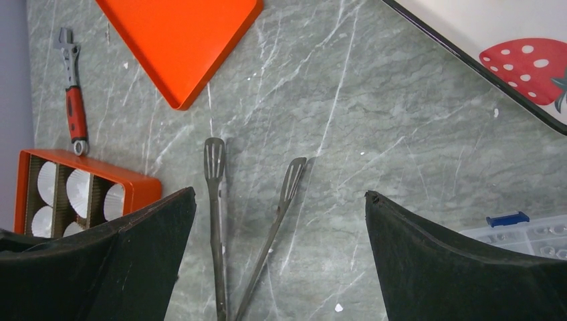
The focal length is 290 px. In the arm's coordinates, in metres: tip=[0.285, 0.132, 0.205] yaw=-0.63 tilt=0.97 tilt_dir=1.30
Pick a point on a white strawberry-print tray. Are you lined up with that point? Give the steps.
White strawberry-print tray: at (505, 35)
Spot straight below the gripper: (365, 178)
Error right in the picture ≈ 0.128 m
Error up in the picture ≈ 0.133 m
Picture right, in the arm's axes = (cos(yaw), sin(yaw)) = (cos(-0.63), sin(-0.63)) = (0.808, -0.589)
Picture up, in the arm's axes = (-sin(yaw), cos(yaw)) = (0.589, 0.808)
Move = error right * picture right + error up * picture up = 0.128 * (0.808, -0.589) + 0.133 * (0.589, 0.808) = (0.182, 0.032) m
Target = tip + move = (0.285, 0.132) + (0.182, 0.032) = (0.467, 0.164) m
Length of the move = sqrt(0.182^2 + 0.032^2) = 0.185 m
Lined up (within 0.02 m)? 0.185 >= 0.02, so no
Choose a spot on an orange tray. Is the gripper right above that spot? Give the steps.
Orange tray: at (182, 35)
Spot straight below the gripper: (365, 178)
Error right in the picture ≈ -0.270 m
Error up in the picture ≈ 0.211 m
Picture right, in the arm's axes = (cos(yaw), sin(yaw)) = (cos(-0.63), sin(-0.63)) = (0.808, -0.589)
Picture up, in the arm's axes = (-sin(yaw), cos(yaw)) = (0.589, 0.808)
Move = error right * picture right + error up * picture up = -0.270 * (0.808, -0.589) + 0.211 * (0.589, 0.808) = (-0.094, 0.330) m
Target = tip + move = (0.285, 0.132) + (-0.094, 0.330) = (0.191, 0.462) m
Length of the move = sqrt((-0.094)^2 + 0.330^2) = 0.343 m
Lined up (within 0.02 m)? 0.343 >= 0.02, so no
